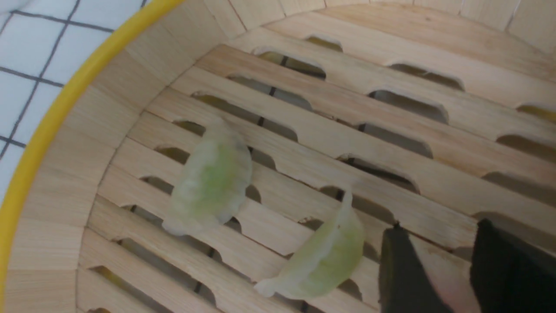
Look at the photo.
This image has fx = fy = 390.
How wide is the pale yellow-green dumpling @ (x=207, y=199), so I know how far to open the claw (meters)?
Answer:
0.026 meters.
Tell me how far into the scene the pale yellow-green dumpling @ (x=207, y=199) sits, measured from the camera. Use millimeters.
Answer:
149 millimeters.
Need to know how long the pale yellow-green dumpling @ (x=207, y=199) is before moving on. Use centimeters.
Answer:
4.5 centimeters.
